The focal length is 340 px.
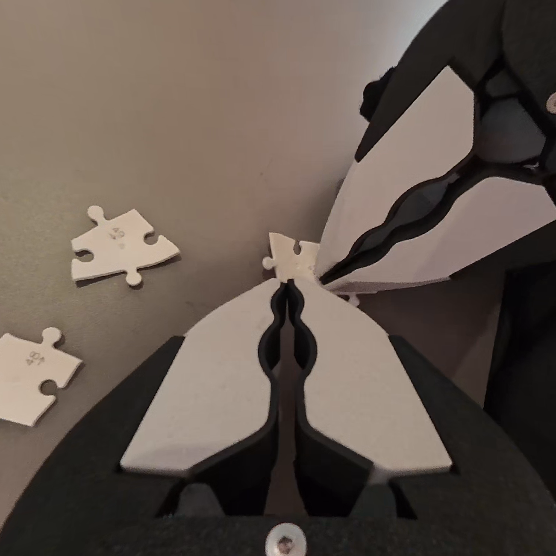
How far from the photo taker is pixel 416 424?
0.067 m

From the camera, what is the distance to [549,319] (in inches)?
7.95

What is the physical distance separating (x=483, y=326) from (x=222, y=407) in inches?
7.57

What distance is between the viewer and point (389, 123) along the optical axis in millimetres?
127

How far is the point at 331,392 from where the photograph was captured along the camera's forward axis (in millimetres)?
76

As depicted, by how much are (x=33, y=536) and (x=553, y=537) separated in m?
0.081

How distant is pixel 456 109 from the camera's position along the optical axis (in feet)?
0.384

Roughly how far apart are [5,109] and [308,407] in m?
0.162

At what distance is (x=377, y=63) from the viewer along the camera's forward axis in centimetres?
22.6

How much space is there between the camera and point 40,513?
0.055m

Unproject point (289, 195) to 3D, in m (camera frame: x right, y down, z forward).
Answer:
(0.007, -0.041, 0.180)

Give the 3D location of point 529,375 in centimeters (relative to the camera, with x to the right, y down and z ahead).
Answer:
(15.4, 5.9, 19.7)

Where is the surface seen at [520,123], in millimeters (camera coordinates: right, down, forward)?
(86, -54, 123)

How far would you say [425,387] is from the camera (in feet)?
0.250

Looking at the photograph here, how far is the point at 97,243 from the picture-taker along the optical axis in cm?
14.1
